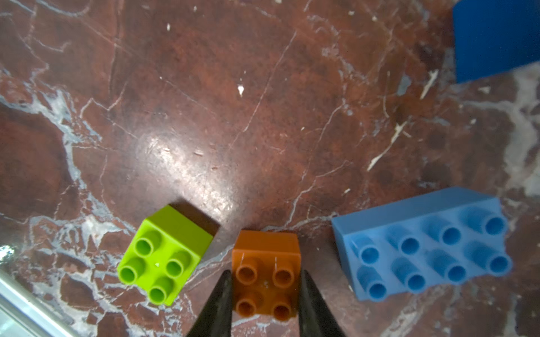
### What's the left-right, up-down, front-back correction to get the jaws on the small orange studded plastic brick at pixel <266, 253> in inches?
0.0 right, 0.7 up, 0.0 back

